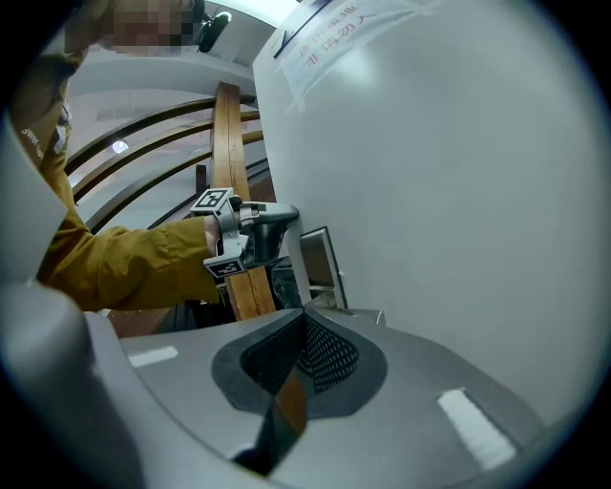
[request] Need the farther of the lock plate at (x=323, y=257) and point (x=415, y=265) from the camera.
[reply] the lock plate at (x=323, y=257)
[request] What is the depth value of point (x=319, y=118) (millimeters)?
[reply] about 207 millimeters
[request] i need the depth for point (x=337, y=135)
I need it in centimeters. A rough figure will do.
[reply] about 19 centimeters
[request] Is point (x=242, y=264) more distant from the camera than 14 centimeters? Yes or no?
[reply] yes
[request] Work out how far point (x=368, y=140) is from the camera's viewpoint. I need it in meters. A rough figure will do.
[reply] about 0.16 meters
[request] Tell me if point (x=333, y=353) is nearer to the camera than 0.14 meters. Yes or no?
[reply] yes
